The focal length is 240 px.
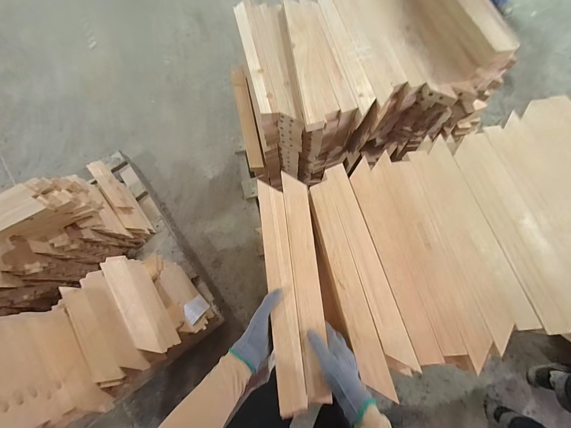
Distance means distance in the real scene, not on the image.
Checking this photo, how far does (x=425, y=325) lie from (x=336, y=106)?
0.55m

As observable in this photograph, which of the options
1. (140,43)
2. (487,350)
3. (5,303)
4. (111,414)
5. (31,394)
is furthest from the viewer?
(140,43)

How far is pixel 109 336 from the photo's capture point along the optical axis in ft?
2.12

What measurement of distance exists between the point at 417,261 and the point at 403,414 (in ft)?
3.19

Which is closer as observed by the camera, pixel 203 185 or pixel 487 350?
pixel 487 350

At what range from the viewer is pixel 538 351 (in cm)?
109.8

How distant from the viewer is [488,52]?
0.60 meters

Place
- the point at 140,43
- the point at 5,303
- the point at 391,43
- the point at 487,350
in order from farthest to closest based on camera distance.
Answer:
the point at 140,43 > the point at 5,303 > the point at 391,43 > the point at 487,350

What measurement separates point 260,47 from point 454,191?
656 millimetres

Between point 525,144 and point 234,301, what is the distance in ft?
3.94

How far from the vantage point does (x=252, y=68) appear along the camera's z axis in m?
0.68

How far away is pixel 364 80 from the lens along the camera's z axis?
666 mm

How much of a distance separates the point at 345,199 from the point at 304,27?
0.53 m

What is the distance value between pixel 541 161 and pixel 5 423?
1.29 m

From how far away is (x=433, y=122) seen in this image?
0.88 meters

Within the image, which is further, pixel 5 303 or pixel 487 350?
pixel 5 303

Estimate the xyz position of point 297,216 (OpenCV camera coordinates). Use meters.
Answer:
(0.028, 0.005, 0.534)

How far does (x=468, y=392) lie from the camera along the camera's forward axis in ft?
3.50

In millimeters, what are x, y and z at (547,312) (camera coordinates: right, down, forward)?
(514, 194, 475)

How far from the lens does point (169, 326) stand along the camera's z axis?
71.8cm

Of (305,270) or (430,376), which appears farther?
(430,376)

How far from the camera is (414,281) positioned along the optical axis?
494 mm

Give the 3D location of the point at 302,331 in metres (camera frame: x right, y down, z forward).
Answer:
(0.032, 0.218, 0.451)
